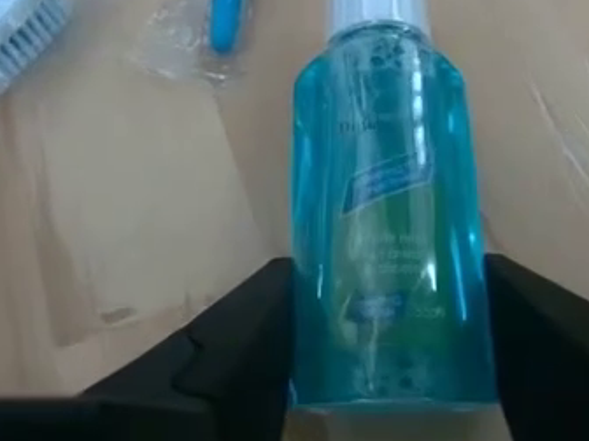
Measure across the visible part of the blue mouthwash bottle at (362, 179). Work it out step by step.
Actual size: about 3.4 cm
Edge pixels: (293, 180), (475, 178)
Size in the image = sqrt((475 - 293)^2 + (180 - 178)^2) = 182 px
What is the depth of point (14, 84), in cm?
13.1
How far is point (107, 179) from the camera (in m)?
0.12
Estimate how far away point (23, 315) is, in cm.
11.0
